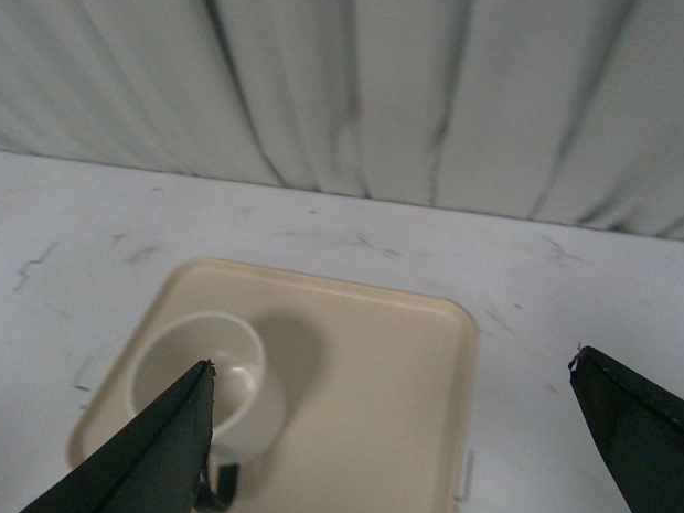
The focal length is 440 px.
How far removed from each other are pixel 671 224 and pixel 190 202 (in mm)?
513

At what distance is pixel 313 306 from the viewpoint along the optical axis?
42.3 centimetres

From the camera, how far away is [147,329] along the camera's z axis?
424mm

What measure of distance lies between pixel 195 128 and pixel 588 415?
45.4 cm

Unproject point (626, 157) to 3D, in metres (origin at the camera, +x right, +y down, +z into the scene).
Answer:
(0.223, -0.078, 0.345)

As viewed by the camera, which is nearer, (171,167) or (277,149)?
(277,149)

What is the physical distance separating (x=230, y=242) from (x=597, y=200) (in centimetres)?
37.1

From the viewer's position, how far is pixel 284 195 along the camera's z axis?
1.729 feet

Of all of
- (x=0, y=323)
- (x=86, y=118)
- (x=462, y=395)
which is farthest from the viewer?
(x=86, y=118)

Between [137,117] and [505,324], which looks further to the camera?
[137,117]

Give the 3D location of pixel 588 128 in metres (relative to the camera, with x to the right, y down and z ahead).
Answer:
(0.186, -0.097, 0.332)

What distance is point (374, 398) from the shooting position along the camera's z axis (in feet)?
1.180

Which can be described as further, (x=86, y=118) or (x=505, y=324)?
(x=86, y=118)

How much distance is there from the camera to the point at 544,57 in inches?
11.84

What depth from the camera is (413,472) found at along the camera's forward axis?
0.322 metres

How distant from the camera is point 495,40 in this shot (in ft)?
0.967

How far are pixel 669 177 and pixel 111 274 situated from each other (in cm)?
54.1

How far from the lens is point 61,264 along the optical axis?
0.499m

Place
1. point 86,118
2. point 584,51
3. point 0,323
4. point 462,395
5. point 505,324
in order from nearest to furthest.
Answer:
point 584,51, point 462,395, point 505,324, point 0,323, point 86,118

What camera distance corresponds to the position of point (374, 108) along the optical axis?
375mm

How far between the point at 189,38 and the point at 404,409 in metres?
0.351

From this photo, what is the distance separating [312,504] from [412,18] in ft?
1.143

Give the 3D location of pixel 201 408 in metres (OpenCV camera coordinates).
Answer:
(-0.030, 0.032, 0.092)
